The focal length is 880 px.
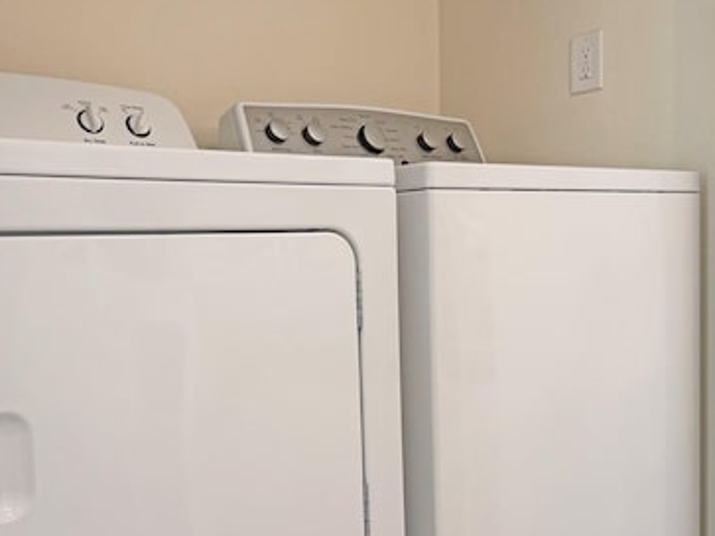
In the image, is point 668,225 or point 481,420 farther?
point 668,225

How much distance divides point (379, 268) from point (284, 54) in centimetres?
91

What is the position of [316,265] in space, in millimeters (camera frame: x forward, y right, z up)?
(1102, -52, 3)

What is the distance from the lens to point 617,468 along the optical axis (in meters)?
1.48

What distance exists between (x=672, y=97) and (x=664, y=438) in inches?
24.8

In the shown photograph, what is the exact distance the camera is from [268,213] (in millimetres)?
1061

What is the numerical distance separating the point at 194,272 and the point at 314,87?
41.8 inches

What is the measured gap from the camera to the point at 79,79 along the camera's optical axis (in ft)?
5.40

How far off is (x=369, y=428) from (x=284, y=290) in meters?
0.23

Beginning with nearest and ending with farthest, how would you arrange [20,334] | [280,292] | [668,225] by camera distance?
[20,334], [280,292], [668,225]

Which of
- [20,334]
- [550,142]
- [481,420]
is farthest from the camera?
[550,142]

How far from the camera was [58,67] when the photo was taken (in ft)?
5.31

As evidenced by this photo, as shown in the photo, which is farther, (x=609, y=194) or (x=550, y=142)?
(x=550, y=142)

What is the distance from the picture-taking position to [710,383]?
164 centimetres

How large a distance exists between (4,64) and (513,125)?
1.07m

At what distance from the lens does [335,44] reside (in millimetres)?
2015

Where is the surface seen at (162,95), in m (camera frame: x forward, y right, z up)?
(1.75, -0.39, 0.34)

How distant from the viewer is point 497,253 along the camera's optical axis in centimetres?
129

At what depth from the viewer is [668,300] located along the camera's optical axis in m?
1.56

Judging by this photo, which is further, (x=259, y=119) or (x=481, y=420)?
(x=259, y=119)

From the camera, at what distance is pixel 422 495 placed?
1.24 meters

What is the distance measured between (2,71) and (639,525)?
136cm

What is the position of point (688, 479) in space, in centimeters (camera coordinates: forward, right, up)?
(160, 59, -38)
